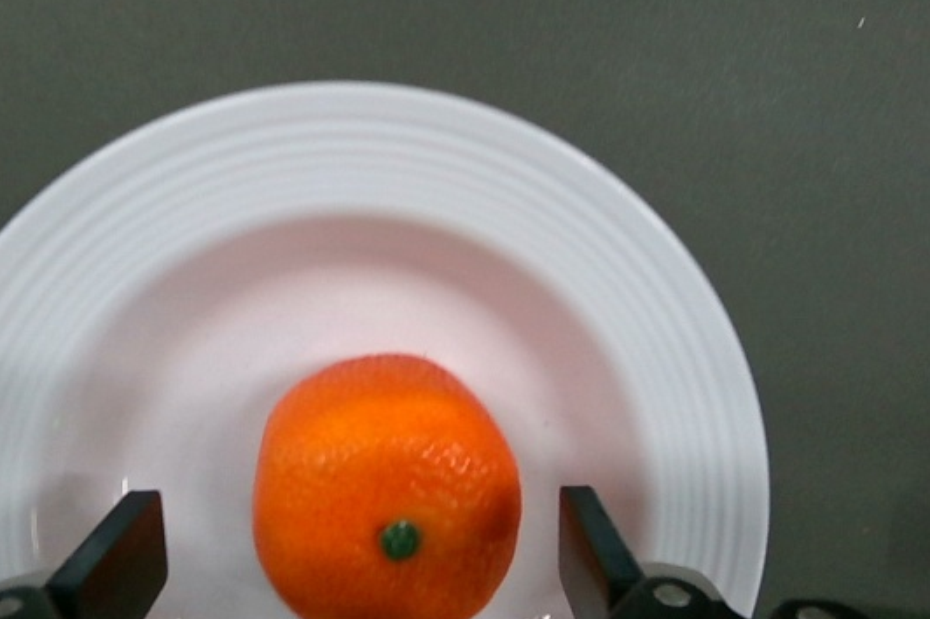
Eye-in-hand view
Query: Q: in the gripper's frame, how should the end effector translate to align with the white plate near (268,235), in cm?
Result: Shift it 2.5 cm to the left and 7.2 cm up.
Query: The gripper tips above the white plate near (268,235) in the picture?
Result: No.
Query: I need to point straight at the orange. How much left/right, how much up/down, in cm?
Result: Roughly 0.7 cm to the right and 1.9 cm up.
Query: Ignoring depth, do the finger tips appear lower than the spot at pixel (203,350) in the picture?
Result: Yes.
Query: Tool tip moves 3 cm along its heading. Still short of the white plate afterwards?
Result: No.
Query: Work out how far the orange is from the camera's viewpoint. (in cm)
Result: I'd estimate 14.0 cm.
